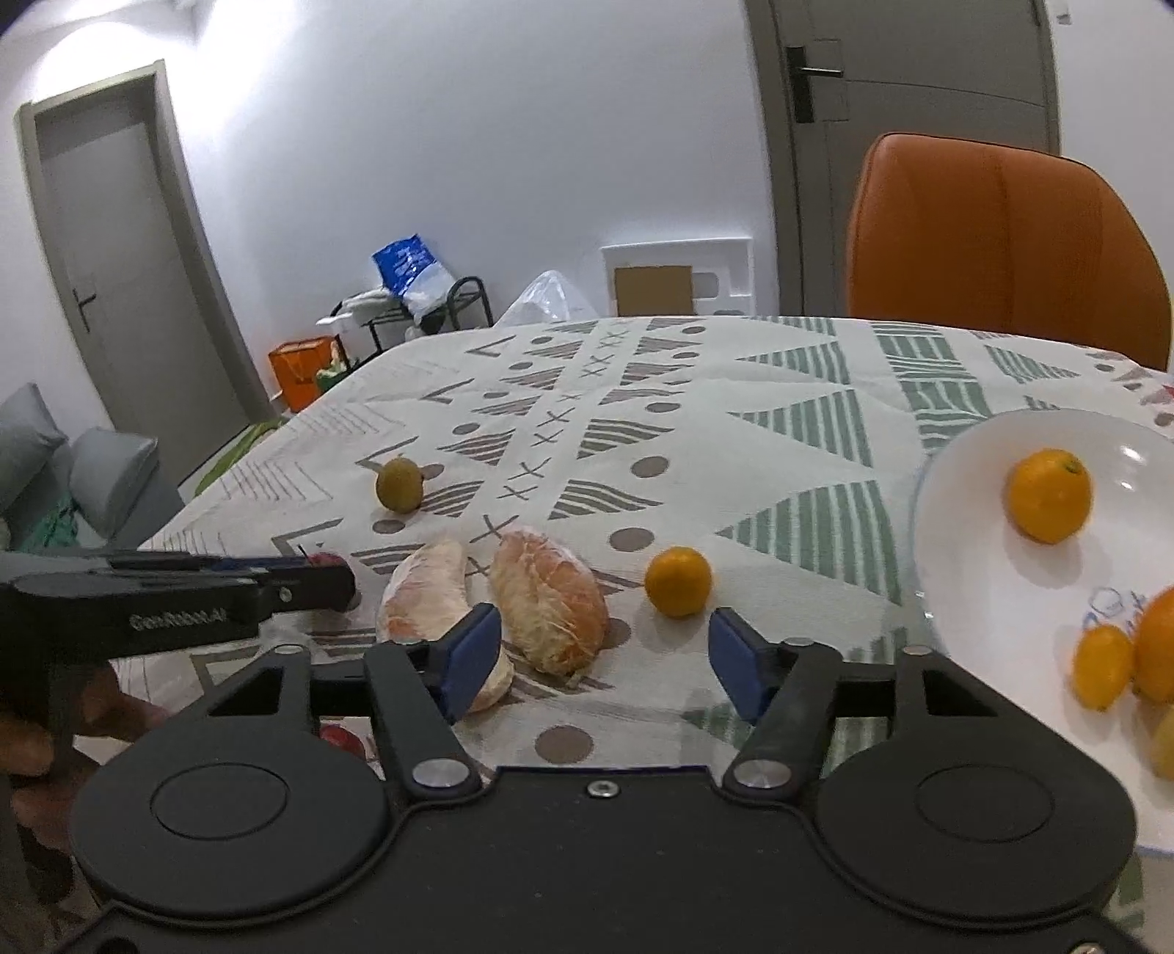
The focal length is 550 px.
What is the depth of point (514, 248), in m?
1.70
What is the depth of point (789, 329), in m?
0.38
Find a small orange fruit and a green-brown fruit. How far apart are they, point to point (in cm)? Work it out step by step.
Small orange fruit: pixel (1049, 485), depth ≈ 15.9 cm
Green-brown fruit: pixel (401, 481), depth ≈ 26.6 cm
Offset across the image ≈ 27.5 cm
Depth offset = 26.6 - 15.9 = 10.7 cm
Straight-line distance = √(offset across the image² + depth offset²) = √(27.5² + 10.7²) = 29.5 cm
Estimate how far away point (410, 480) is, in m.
0.27
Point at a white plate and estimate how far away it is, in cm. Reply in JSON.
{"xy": [1009, 604], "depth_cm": 15.5}
